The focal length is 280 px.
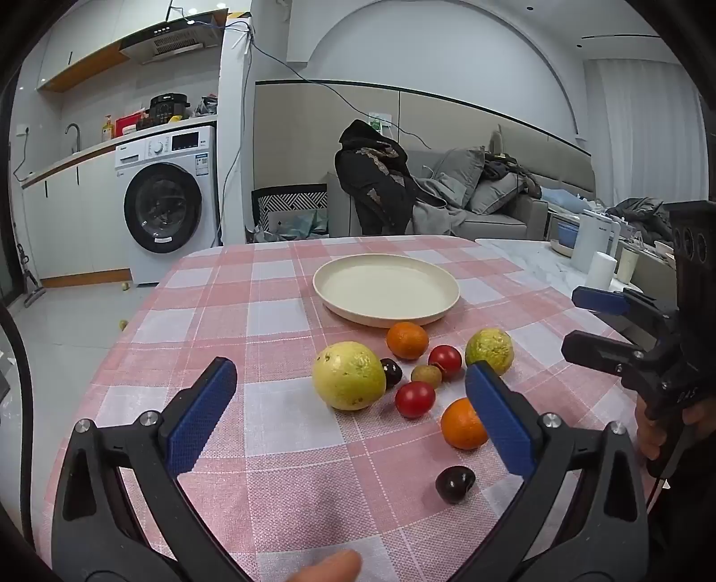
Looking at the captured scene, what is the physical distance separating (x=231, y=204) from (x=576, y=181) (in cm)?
360.1

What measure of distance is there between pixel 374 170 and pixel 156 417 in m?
1.230

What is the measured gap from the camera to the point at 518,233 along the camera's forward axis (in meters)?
1.524

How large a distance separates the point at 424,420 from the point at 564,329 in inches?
10.57

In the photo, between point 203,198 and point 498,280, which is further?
point 203,198

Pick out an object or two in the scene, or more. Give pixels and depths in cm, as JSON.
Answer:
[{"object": "washing machine", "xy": [168, 202], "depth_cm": 134.5}, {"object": "marble side table", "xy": [537, 264], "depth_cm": 81.2}, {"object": "empty cream plate", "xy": [386, 293], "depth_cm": 38.2}]

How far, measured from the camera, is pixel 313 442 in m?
0.174

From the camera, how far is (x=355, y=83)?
166.5 centimetres

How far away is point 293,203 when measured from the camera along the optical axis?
75.07 inches

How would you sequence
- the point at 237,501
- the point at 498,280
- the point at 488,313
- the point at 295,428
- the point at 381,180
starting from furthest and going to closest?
the point at 381,180 → the point at 498,280 → the point at 488,313 → the point at 295,428 → the point at 237,501

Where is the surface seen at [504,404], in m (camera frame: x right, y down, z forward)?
(0.049, 0.040, 0.071)

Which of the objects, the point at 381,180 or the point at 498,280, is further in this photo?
the point at 381,180

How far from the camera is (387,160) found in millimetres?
1304

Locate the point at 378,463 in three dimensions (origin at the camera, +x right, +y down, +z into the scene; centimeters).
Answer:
(1.9, 12.6, 15.9)

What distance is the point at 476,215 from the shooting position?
1.575m

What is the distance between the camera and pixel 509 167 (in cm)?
158.2

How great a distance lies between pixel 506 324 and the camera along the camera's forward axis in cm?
31.7

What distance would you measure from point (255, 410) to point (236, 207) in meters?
1.344
